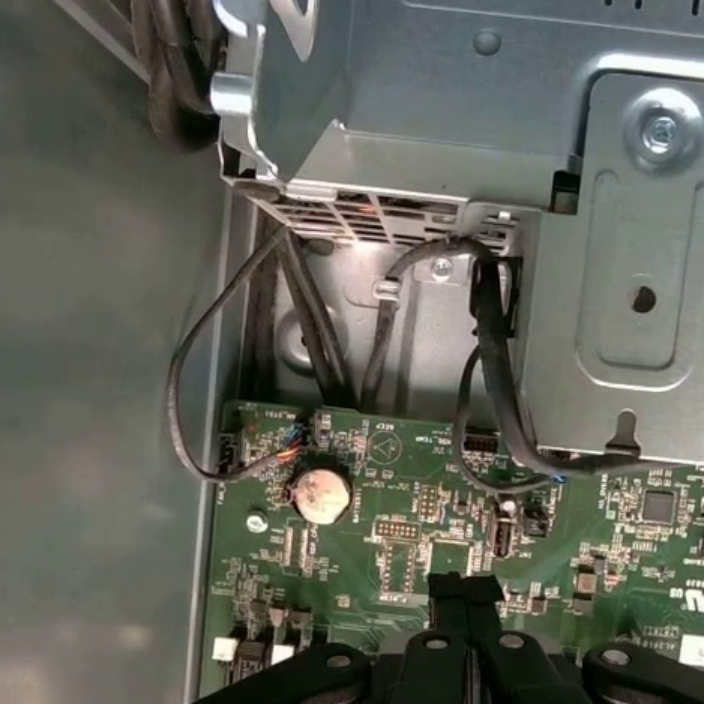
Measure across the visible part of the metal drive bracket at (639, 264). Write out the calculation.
Real size ≈ 8.0 cm
Edges: (619, 444), (660, 79)
Apparent size = √((660 - 619)² + (444 - 79)²) = 367 px
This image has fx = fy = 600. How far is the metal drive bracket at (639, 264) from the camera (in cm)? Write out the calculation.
Depth = focal length · real size / apparent size = 600 · 8.0 / 367 = 13.1 cm
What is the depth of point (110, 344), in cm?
14.2
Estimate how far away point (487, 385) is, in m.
0.14
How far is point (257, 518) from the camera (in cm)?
21.7
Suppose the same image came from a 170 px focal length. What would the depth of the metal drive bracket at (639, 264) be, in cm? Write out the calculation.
Depth = focal length · real size / apparent size = 170 · 8.0 / 367 = 3.7 cm
